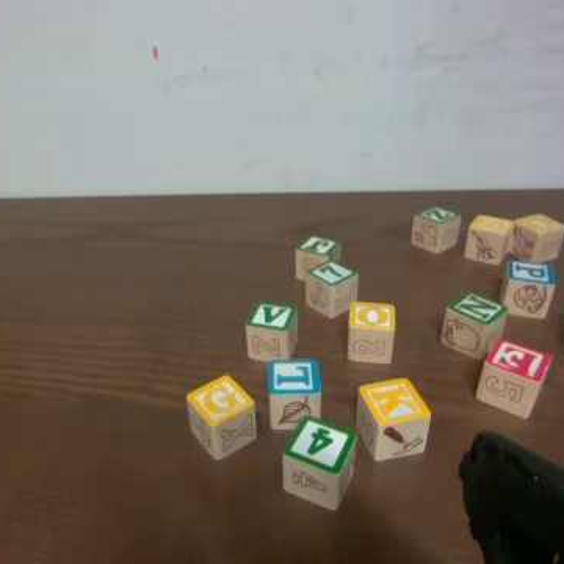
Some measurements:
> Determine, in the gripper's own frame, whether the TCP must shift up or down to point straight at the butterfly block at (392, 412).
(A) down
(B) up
(A)
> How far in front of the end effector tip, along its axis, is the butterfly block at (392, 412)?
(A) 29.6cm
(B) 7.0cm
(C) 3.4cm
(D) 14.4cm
(D)
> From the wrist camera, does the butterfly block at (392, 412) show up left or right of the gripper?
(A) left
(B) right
(B)
